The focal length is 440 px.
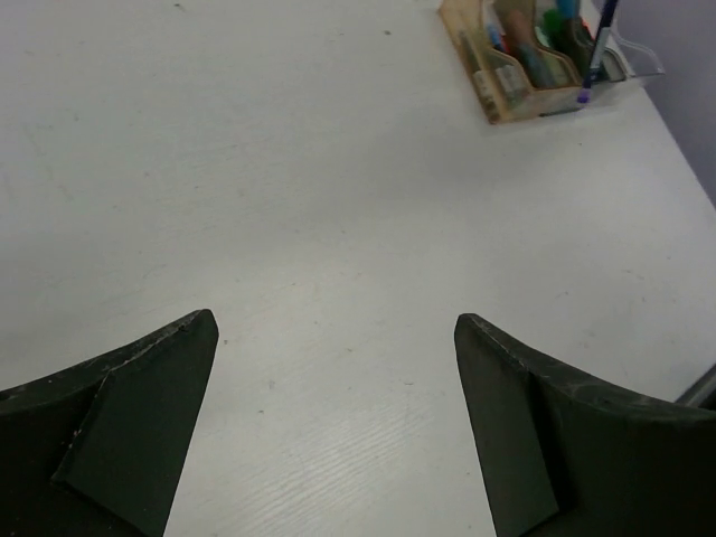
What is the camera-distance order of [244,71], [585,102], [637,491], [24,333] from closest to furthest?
[637,491], [24,333], [244,71], [585,102]

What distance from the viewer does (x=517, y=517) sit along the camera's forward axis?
9.6 cm

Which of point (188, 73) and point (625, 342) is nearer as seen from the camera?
point (188, 73)

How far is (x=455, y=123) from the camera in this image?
459mm

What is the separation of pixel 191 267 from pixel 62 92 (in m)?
0.162

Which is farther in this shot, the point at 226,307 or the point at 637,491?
the point at 226,307

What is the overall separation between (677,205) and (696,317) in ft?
0.495

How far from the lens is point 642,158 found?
0.569m

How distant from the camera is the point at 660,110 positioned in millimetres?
654

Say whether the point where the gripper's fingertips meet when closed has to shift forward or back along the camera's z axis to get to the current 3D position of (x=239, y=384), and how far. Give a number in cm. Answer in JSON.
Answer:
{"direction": "forward", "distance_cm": 15.8}

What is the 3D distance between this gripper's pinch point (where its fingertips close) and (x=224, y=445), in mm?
191

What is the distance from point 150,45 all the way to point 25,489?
0.381 metres

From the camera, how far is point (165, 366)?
111 millimetres

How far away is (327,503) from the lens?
306 millimetres

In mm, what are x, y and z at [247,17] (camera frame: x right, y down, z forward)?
(-93, -234, 400)

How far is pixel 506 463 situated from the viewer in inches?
4.02

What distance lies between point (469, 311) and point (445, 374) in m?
0.063

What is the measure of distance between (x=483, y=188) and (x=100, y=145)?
0.344m

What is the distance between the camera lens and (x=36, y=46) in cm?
32.1

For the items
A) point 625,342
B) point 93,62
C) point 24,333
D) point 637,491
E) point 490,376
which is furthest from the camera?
point 625,342

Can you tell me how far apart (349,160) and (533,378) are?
33.3 cm

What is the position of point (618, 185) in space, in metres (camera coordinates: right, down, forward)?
(0.329, -0.107, 0.533)

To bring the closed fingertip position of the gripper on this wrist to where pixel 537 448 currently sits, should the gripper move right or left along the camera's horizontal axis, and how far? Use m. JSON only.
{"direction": "right", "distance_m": 0.042}

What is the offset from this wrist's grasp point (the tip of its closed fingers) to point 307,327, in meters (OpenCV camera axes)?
(-0.027, 0.025, 0.188)

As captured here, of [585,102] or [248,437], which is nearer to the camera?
[248,437]

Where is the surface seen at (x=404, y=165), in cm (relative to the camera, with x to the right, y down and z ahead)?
(5.2, -10.2, 41.8)

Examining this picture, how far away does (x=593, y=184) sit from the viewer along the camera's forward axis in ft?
1.692
